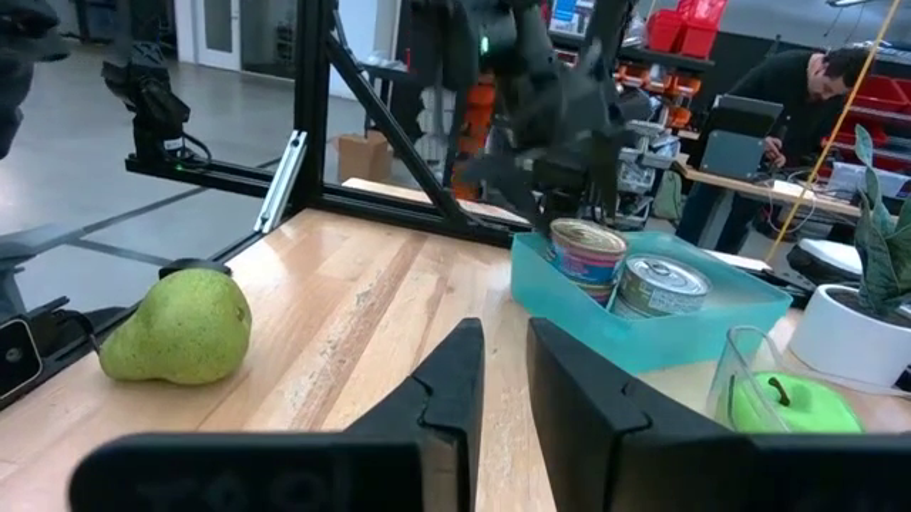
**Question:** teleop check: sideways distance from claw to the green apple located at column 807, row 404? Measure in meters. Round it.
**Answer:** Probably 0.20 meters right.

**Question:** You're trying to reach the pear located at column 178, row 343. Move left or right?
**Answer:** Looks like left.

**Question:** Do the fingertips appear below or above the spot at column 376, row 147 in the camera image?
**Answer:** The fingertips appear below the spot at column 376, row 147 in the camera image.

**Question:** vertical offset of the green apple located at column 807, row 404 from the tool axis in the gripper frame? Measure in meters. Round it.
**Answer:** It's 0.12 meters down in the gripper's frame.

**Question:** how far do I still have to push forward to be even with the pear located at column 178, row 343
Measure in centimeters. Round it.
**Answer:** The pear located at column 178, row 343 is 16 centimeters ahead.

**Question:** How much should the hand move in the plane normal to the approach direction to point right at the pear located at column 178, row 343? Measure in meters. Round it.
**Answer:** Shift 0.19 meters left and 0.10 meters down.

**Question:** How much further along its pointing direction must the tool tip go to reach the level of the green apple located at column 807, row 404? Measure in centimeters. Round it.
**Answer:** Approximately 13 centimeters.

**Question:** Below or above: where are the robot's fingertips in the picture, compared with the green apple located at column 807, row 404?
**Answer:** In the picture, the robot's fingertips are above the green apple located at column 807, row 404.

